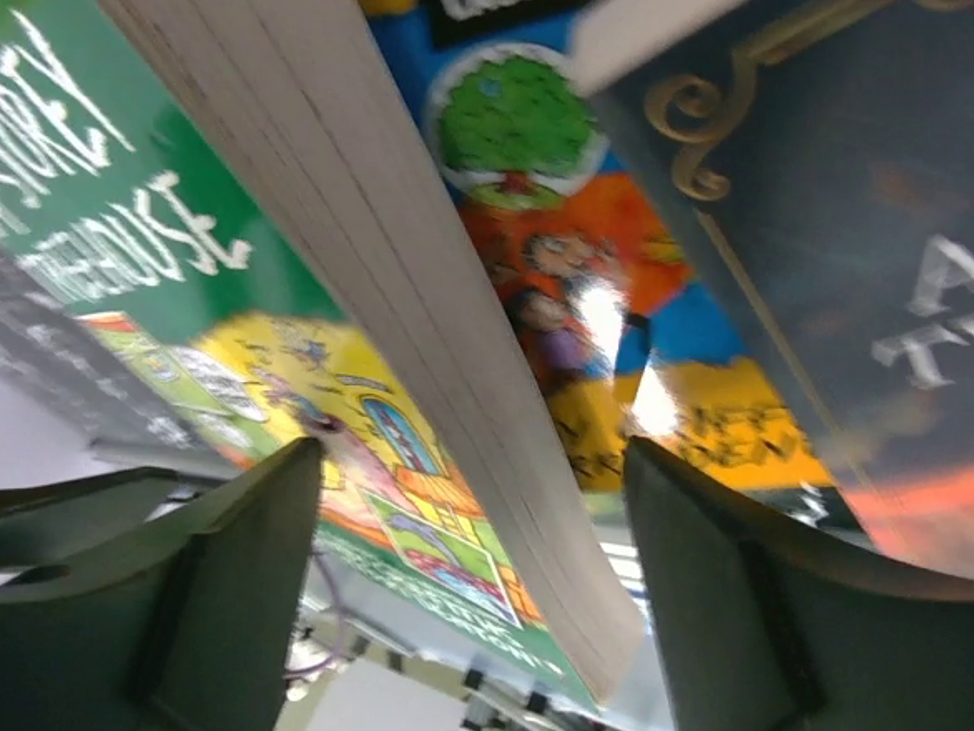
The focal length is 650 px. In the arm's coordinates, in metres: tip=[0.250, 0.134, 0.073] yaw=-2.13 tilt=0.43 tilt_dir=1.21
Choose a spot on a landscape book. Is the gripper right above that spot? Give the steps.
Landscape book: pixel (801, 107)
Going straight down, the gripper lands at: (470, 447)
Offset right in the image ≈ 0.037 m
Offset up in the image ≈ 0.087 m
Image right, in the arm's axes = (cos(yaw), sin(yaw)) = (cos(-2.13), sin(-2.13)) = (-0.531, -0.848)
Image up, in the arm's axes = (-sin(yaw), cos(yaw)) = (0.848, -0.531)
Move = offset right × image right + offset up × image up = 0.037 × (-0.531, -0.848) + 0.087 × (0.848, -0.531) = (0.054, -0.078) m
Goal = tip + move = (0.250, 0.134) + (0.054, -0.078) = (0.304, 0.056) m
Length of the move = √(0.054² + (-0.078)²) = 0.095 m
Lined up (within 0.02 m)? 0.095 ≥ 0.02, so no
